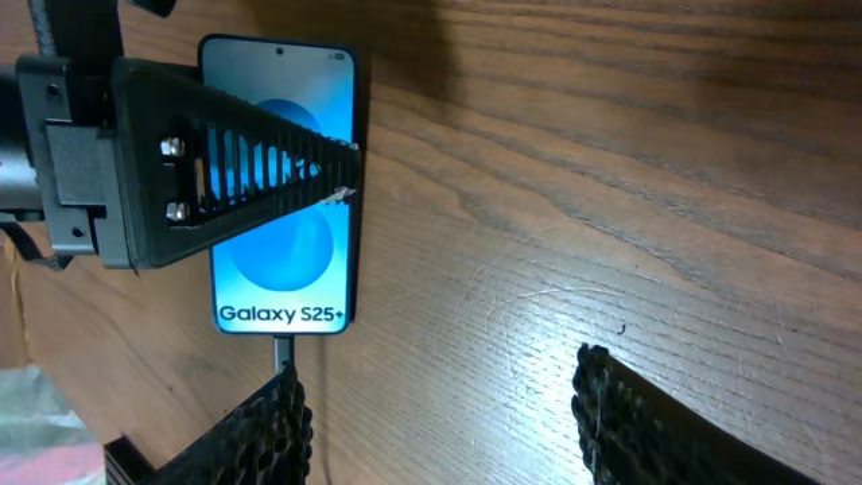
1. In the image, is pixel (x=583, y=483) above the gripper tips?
No.
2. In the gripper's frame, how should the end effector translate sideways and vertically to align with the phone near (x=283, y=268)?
It's 7.9 centimetres to the left and 4.2 centimetres down in the gripper's frame.
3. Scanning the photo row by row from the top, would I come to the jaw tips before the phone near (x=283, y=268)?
No.
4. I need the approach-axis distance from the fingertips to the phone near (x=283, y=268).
13.9 centimetres.
